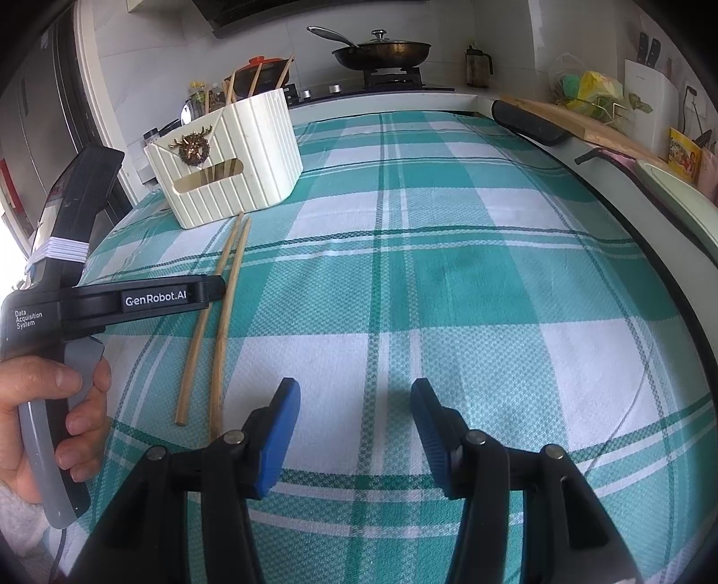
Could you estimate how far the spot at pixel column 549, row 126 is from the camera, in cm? 25.2 cm
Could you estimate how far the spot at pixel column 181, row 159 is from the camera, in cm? 21.8 cm
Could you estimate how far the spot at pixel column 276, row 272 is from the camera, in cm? 19.8 cm
